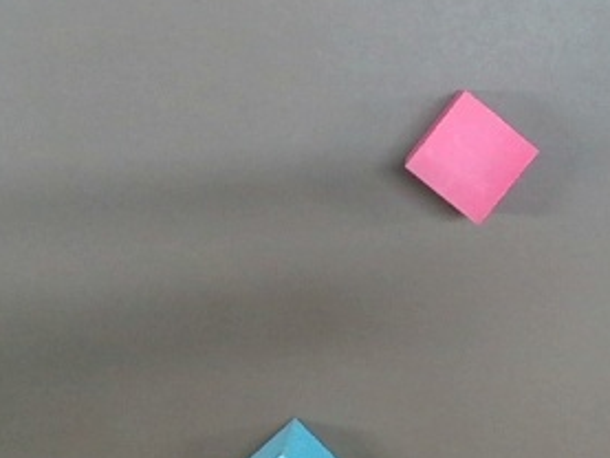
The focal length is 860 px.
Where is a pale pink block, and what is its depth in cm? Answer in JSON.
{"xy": [467, 157], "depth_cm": 52.0}
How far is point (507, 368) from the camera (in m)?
0.59
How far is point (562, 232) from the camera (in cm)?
58.1
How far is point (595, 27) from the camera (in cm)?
56.5
